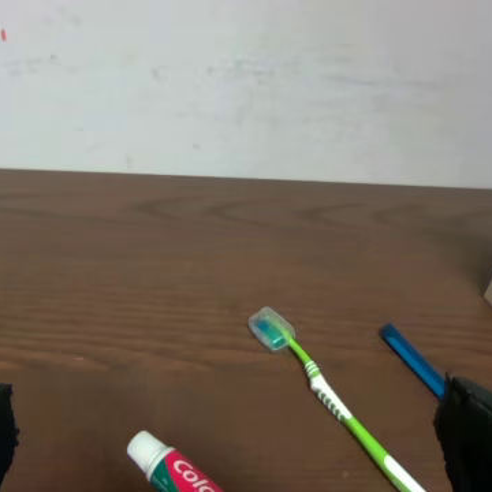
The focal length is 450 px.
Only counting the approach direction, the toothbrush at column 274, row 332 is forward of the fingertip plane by 207mm.
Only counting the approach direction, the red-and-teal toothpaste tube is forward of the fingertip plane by 88mm.
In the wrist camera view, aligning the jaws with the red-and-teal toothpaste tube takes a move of 22mm to the left and 134mm down.
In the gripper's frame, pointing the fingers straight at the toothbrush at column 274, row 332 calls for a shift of 43mm to the right and 137mm down.
